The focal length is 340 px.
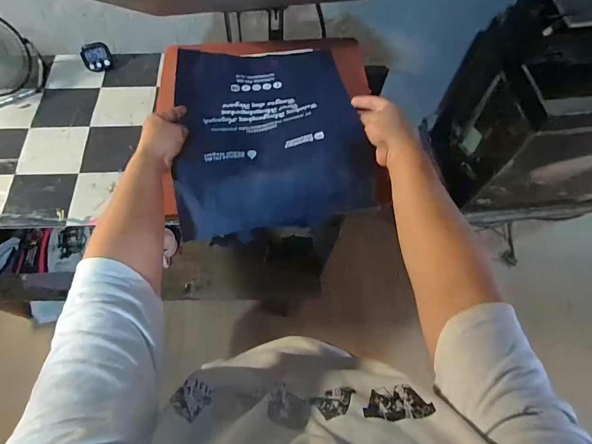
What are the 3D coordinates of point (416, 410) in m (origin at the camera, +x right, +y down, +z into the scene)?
(0.099, 0.157, 0.295)

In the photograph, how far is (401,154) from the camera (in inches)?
17.92

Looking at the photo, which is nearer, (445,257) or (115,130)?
(445,257)

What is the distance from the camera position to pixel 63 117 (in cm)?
79.1

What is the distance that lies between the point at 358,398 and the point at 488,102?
849 millimetres

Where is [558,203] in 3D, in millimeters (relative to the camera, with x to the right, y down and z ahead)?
(801, -56, 1117)

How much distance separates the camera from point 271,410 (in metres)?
0.29

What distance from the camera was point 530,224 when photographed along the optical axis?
178.7cm

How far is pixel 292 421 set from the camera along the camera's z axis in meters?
0.30

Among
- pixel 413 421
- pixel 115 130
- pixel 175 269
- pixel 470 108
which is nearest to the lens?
pixel 413 421

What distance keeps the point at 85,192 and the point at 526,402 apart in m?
0.77

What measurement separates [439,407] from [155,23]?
3.634 feet

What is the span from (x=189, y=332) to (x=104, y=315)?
497 mm

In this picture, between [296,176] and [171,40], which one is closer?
[296,176]

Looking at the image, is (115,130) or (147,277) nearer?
(147,277)

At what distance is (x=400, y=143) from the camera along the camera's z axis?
459 millimetres

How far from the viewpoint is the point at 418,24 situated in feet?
3.42

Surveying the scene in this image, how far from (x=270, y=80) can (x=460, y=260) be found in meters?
0.46

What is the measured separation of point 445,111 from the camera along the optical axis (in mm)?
1128

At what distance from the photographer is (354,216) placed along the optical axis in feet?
1.81

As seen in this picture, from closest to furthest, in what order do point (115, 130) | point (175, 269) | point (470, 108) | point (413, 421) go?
point (413, 421), point (115, 130), point (470, 108), point (175, 269)

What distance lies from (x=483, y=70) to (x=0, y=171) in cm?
115.2

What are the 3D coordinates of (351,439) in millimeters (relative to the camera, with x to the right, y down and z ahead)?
(40, 162, 259)
